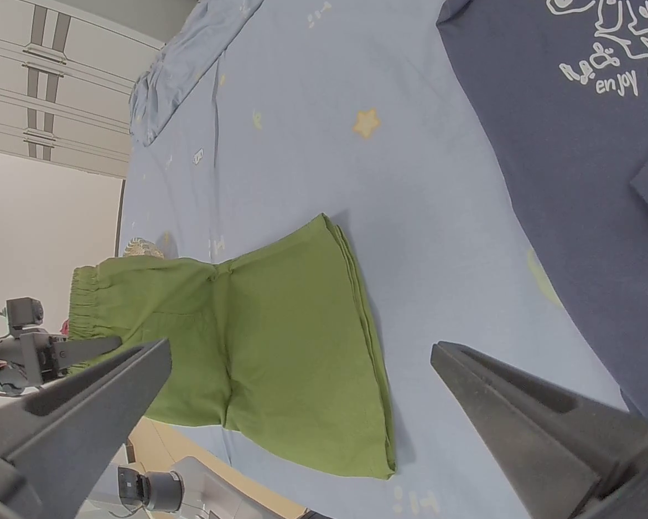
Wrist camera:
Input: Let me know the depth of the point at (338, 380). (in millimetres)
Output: I'd say 294 mm.
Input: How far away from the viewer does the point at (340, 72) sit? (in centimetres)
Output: Close to 31.9 cm.
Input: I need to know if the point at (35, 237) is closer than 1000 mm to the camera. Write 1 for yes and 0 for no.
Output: 0
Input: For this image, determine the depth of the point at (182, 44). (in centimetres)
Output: It's 63.9 cm away.
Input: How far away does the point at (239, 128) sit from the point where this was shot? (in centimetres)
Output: About 47.0 cm.
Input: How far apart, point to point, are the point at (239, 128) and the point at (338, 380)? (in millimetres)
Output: Straight line: 436 mm.
